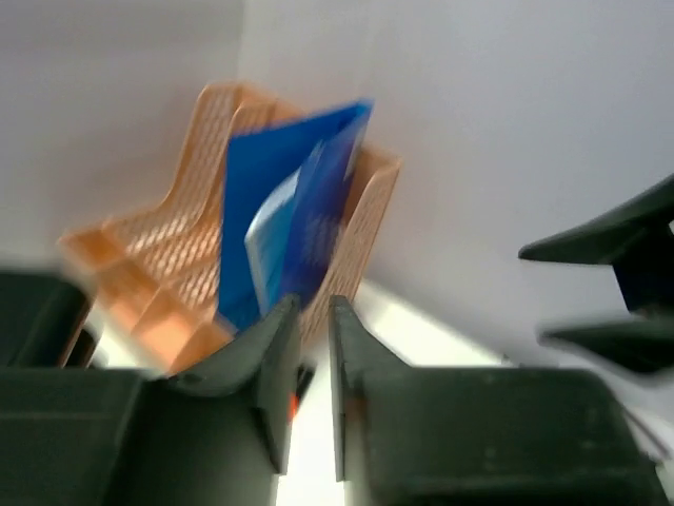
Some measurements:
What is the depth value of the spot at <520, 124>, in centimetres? 58.3 centimetres, roughly.
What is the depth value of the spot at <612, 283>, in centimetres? 61.0 centimetres, roughly.
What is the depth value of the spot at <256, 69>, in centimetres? 77.3 centimetres, roughly.
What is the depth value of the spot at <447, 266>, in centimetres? 73.9 centimetres, roughly.
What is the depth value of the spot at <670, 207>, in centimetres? 24.8 centimetres, roughly.
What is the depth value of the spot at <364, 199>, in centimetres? 52.4 centimetres, roughly.
